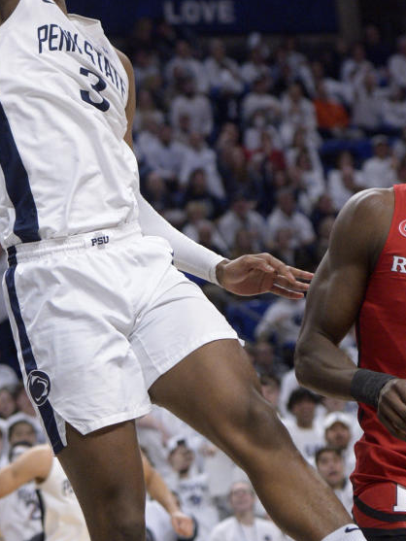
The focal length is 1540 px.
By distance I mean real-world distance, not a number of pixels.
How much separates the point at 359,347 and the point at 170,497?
370 cm

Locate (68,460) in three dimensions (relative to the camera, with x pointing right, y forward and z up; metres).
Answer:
(-0.32, 3.67, -0.45)

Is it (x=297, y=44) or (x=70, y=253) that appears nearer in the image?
(x=70, y=253)

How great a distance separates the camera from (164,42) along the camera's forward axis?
18175 mm

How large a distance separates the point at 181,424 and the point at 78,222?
24.6 ft

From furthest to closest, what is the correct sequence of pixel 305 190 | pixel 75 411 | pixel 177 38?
pixel 177 38, pixel 305 190, pixel 75 411

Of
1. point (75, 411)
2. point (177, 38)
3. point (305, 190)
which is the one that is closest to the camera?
point (75, 411)

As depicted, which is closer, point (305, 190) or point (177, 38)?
point (305, 190)

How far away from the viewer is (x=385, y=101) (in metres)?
18.0

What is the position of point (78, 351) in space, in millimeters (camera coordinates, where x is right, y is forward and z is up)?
(-292, 3628, -187)

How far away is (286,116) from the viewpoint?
1682cm

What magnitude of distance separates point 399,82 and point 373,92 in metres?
0.72

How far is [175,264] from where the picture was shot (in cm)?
432

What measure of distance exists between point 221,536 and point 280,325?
14.3ft

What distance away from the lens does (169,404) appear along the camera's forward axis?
12.2 ft

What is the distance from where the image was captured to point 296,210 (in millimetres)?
14981

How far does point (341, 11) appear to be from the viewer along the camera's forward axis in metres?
21.1

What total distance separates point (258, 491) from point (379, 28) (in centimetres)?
1790

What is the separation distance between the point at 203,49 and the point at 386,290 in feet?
49.7

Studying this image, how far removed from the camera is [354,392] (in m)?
3.70

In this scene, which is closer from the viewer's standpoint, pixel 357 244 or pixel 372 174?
pixel 357 244

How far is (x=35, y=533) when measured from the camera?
370 inches

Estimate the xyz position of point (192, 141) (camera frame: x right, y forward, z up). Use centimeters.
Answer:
(-10, 1558, 131)
